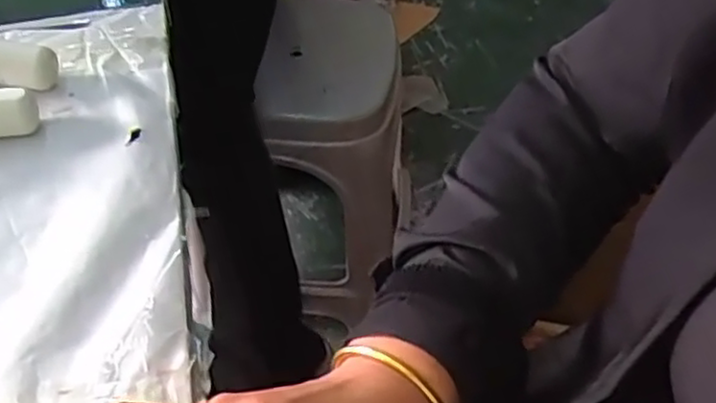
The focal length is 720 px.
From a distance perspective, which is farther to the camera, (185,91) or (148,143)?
(185,91)

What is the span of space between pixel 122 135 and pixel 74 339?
0.476 ft

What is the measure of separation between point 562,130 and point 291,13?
720mm

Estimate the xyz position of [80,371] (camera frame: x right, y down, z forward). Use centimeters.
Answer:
(-13.4, 8.2, 33.9)

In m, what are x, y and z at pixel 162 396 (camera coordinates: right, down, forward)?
(-0.093, 0.093, 0.337)

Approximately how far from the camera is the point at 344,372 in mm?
312

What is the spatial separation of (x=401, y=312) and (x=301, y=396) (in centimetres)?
7.7

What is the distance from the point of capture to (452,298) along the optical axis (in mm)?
324

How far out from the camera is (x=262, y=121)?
2.875ft

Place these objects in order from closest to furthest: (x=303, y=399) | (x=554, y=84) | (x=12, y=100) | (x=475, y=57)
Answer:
(x=303, y=399) → (x=554, y=84) → (x=12, y=100) → (x=475, y=57)

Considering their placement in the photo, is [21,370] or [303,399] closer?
[303,399]

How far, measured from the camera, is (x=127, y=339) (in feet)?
1.155

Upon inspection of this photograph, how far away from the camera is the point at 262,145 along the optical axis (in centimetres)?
90.4

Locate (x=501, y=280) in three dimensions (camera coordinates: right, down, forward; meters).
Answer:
(0.064, 0.036, 0.330)

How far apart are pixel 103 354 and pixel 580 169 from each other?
0.254 m

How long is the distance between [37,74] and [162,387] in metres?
0.252

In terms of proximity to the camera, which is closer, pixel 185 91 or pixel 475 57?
pixel 185 91

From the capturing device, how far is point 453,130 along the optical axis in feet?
5.082

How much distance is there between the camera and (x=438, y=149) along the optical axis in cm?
151.7

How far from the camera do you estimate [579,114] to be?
37.1 centimetres

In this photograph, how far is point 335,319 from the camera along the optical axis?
1.118 metres

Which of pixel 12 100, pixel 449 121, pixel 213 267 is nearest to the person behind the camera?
pixel 12 100

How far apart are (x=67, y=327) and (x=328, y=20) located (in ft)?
2.686
